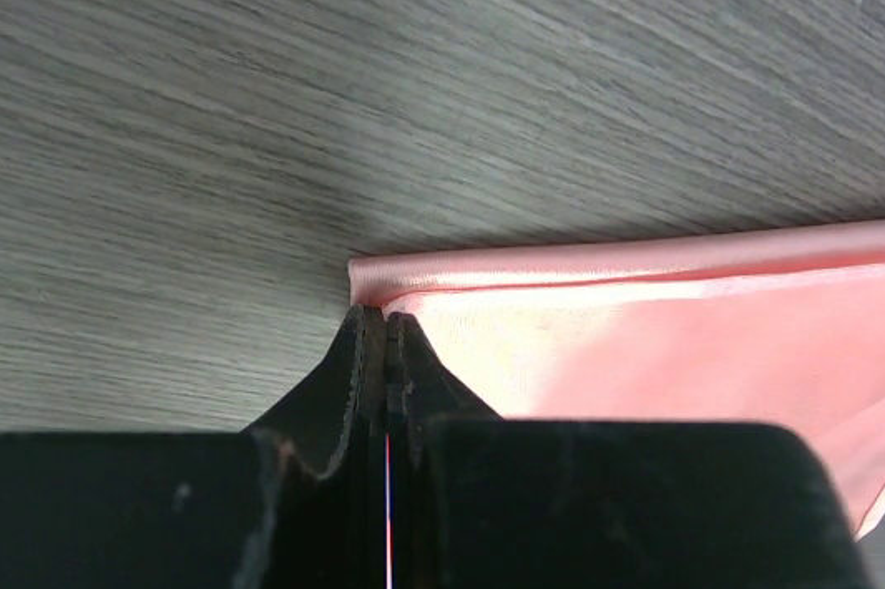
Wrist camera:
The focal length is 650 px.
To center on the cloth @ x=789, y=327, the arm must translate right.
Along the tool axis, the cloth sits beyond the tool tip by 22 mm.
